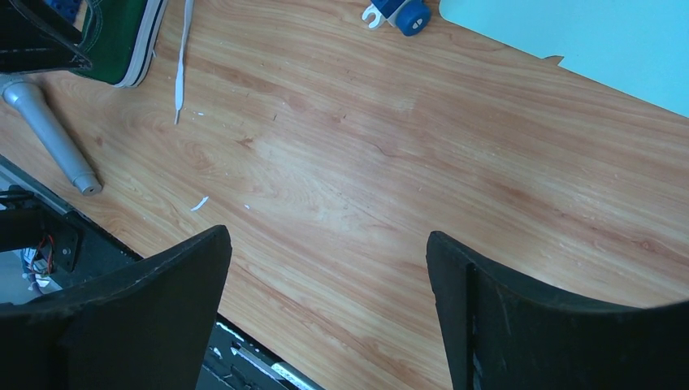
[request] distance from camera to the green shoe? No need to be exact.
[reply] Approx. 0.40 meters
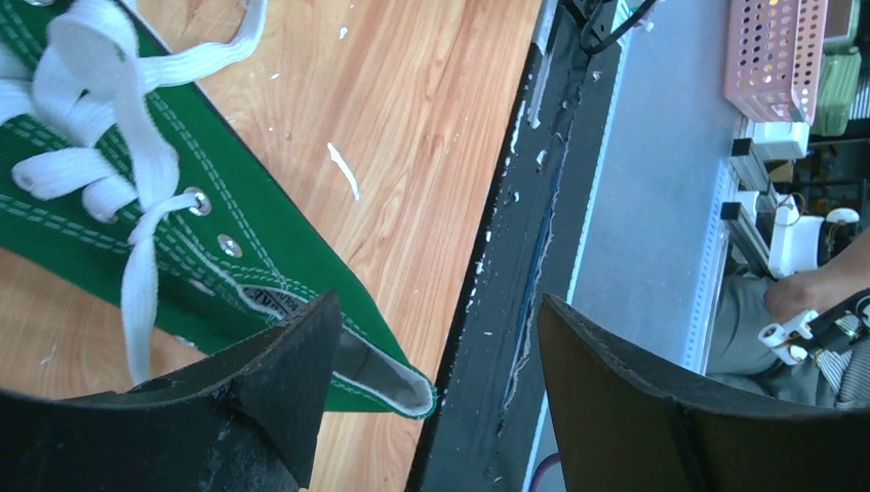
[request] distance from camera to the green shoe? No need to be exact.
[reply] Approx. 0.13 meters
